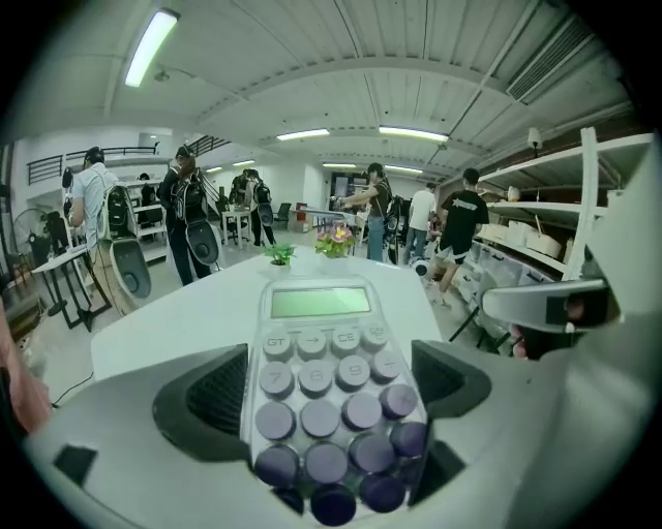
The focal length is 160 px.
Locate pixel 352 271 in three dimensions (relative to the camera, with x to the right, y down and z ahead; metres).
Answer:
(0.078, 0.014, 0.523)

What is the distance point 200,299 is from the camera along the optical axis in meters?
0.294

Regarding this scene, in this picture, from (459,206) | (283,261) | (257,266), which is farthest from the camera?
(459,206)

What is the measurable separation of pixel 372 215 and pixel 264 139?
14.179ft

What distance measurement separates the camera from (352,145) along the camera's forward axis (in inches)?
148.23

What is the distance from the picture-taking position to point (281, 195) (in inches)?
203.88

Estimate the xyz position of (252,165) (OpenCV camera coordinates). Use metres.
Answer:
(-2.883, -3.854, 4.971)

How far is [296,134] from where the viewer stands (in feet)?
8.830

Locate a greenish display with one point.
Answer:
(321,302)

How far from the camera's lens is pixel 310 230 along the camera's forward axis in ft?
18.277

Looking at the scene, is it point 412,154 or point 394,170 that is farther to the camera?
point 394,170

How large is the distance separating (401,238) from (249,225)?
4885mm

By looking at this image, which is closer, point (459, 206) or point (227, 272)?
point (227, 272)

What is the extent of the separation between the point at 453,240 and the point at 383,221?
2.928ft

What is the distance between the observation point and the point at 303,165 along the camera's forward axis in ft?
15.096

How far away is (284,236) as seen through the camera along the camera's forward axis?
4.531 m

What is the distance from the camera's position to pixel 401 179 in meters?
5.196

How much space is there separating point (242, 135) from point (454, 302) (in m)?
5.976
